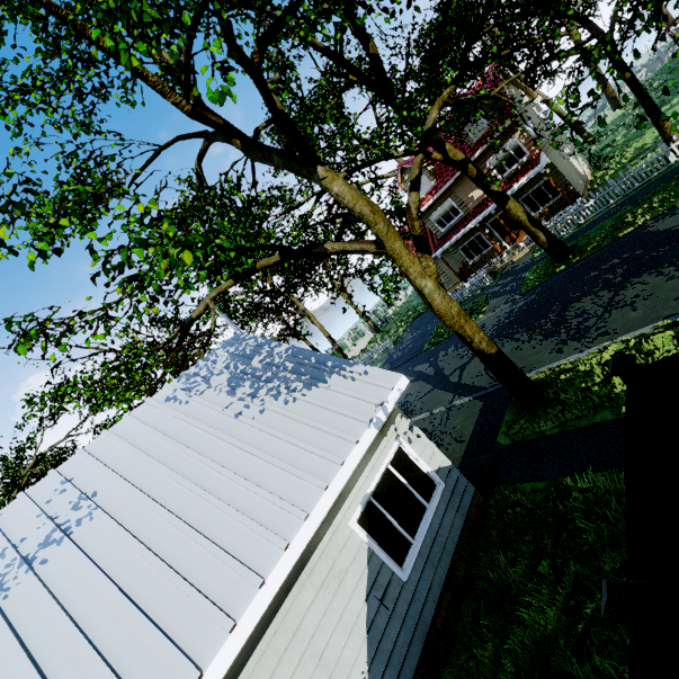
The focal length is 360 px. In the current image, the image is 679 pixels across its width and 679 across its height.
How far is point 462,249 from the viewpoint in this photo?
2521 centimetres

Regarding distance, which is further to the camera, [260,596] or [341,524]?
[341,524]

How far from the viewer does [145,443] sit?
6966mm

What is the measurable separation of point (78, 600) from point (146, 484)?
1.65m

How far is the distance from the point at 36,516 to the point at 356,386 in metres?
5.69

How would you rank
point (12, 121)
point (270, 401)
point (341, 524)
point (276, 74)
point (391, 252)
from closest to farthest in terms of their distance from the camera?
1. point (341, 524)
2. point (270, 401)
3. point (391, 252)
4. point (12, 121)
5. point (276, 74)

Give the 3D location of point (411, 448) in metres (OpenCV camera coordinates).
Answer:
(1.46, 2.20, 7.29)

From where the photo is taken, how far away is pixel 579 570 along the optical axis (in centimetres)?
512

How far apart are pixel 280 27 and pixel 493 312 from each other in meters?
14.7

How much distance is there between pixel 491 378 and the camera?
40.3ft

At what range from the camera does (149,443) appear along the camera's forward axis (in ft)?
22.8

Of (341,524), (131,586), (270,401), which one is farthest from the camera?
(270,401)

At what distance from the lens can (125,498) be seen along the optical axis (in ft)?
19.7

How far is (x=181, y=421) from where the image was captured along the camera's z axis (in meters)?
7.29

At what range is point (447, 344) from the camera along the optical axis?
19234 millimetres

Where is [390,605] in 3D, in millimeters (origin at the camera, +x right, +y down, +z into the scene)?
(807, 4198, 5777)

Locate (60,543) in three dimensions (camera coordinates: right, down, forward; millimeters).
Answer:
(-4124, 3005, 5495)

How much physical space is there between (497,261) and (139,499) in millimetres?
22866

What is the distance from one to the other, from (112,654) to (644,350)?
10.3 m

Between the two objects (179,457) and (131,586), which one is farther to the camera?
(179,457)

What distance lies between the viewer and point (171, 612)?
4538 mm

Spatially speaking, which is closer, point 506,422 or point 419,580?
point 419,580

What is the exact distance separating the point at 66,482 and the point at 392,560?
227 inches
